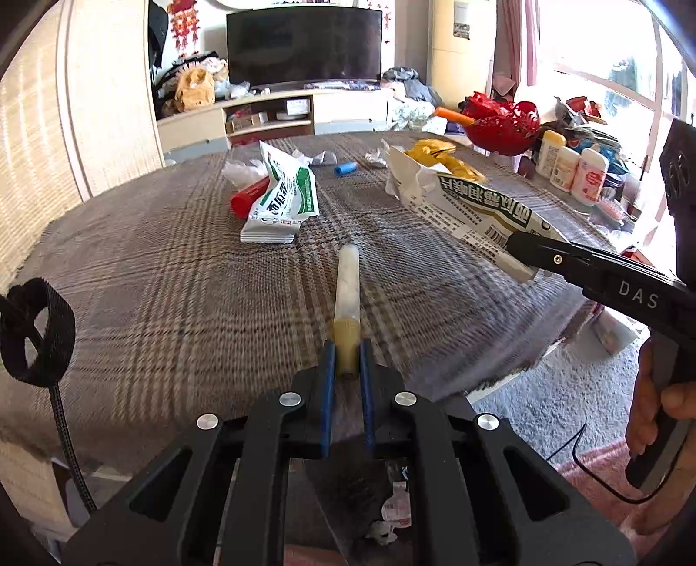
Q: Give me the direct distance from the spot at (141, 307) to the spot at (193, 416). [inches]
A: The distance is about 4.1 in.
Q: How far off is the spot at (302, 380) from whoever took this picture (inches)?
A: I'd say 3.6 in.
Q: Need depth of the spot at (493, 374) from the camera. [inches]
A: The camera is 5.1 in from the spot at (493, 374).
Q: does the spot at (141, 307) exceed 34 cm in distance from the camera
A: No
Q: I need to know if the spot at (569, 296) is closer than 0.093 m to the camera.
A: No
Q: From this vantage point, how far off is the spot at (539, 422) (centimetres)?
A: It's about 42.5 cm away.
